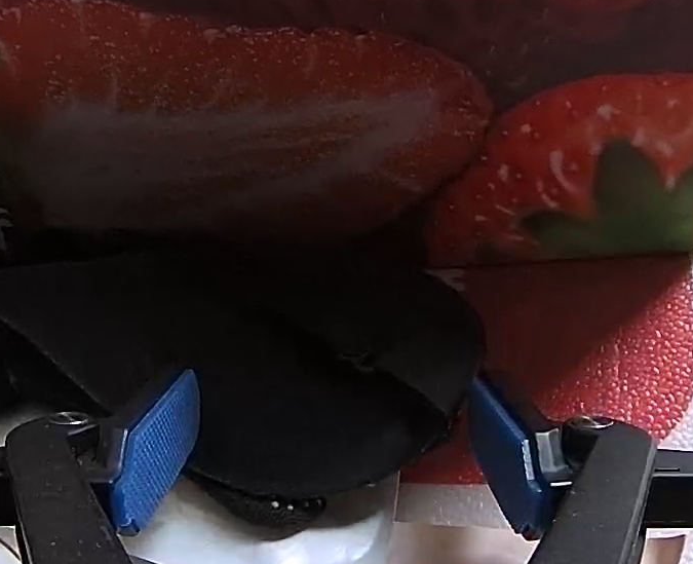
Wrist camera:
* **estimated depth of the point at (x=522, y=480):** 3.9 inches
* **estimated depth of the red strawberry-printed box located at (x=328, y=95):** 7.4 inches
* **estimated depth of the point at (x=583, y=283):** 8.8 inches
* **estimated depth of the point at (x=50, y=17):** 7.1 inches
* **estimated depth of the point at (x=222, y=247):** 9.7 inches
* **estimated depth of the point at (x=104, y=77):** 7.7 inches
